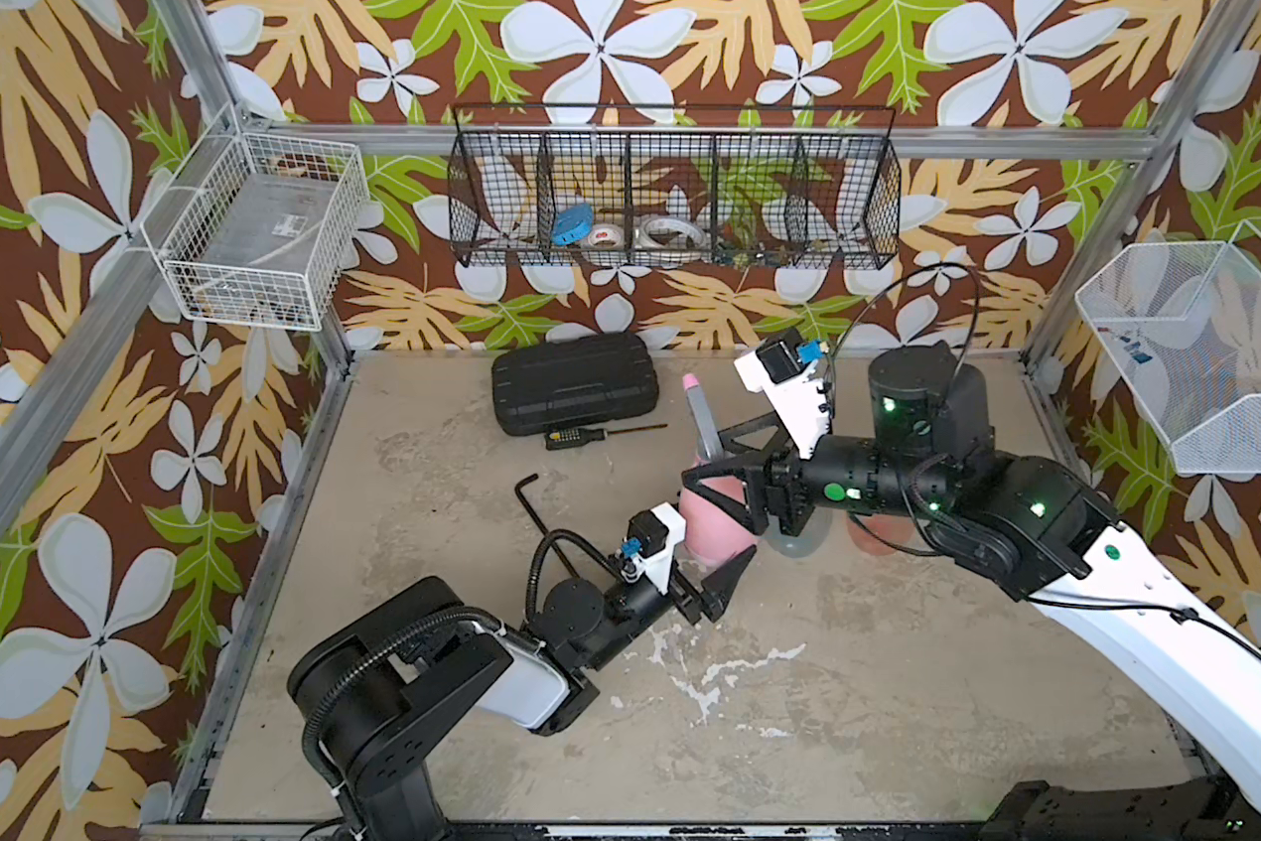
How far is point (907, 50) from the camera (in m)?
0.88
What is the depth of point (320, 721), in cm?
45.2
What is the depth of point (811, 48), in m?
0.88
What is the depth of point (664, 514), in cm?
68.9
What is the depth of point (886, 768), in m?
0.83
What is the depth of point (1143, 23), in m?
0.86
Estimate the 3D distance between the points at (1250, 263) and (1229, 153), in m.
0.15
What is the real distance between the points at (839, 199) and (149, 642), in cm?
101.8
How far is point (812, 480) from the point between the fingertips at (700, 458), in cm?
11.1
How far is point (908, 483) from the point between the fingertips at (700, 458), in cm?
17.8
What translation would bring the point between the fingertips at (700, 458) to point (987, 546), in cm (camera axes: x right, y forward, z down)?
16.5, -17.4, 4.7
